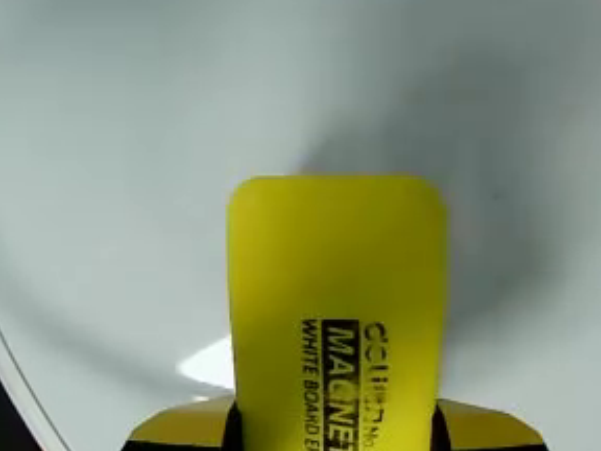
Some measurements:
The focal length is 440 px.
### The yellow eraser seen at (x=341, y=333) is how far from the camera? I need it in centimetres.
The camera is 8.8 cm from the yellow eraser seen at (x=341, y=333).

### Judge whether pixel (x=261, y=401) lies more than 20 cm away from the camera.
No

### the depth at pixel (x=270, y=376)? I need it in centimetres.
I'd say 8.9 cm.

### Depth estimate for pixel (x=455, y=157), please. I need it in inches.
I'd say 6.1 in.

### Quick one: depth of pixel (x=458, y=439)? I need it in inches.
Estimated at 3.1 in.

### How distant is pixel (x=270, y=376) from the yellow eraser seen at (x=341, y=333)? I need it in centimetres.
1.8 cm

